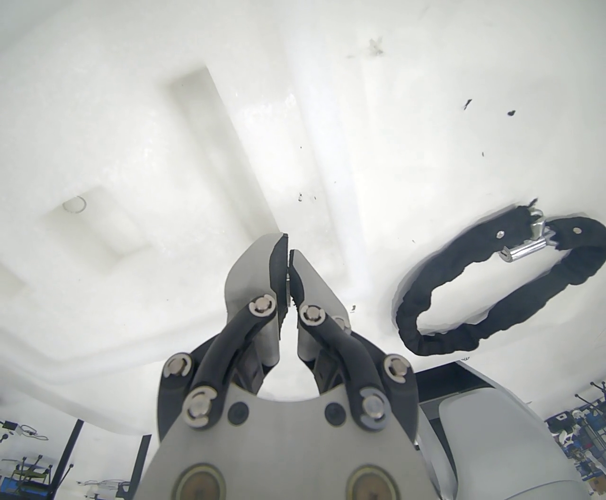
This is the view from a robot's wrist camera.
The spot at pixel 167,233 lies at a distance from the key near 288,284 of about 105 mm.
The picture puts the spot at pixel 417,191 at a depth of 165 mm.
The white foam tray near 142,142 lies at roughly 129 mm from the camera.
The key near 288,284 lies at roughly 122 mm from the camera.
